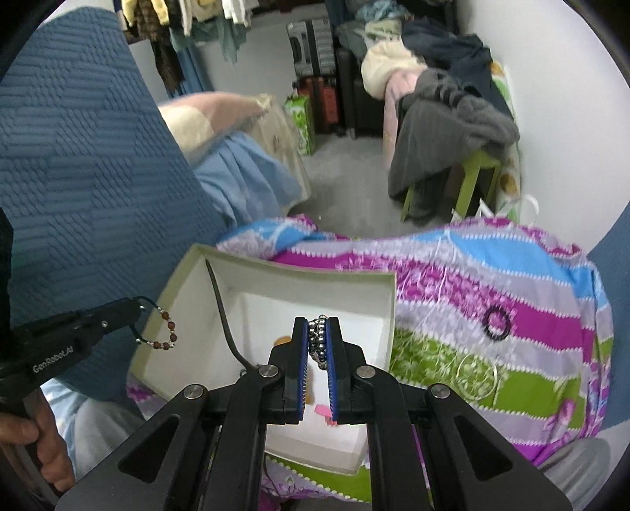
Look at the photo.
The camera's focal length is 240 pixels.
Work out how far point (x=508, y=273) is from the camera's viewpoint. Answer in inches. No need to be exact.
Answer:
12 in
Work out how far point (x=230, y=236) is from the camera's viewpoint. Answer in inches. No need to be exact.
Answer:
14 in
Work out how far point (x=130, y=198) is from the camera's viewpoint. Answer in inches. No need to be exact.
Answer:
9 in
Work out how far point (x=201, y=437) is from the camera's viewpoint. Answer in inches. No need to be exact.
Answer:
2 in
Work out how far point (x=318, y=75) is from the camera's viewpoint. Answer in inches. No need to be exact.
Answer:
46 in
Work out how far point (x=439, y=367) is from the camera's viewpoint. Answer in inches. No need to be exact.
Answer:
9 in
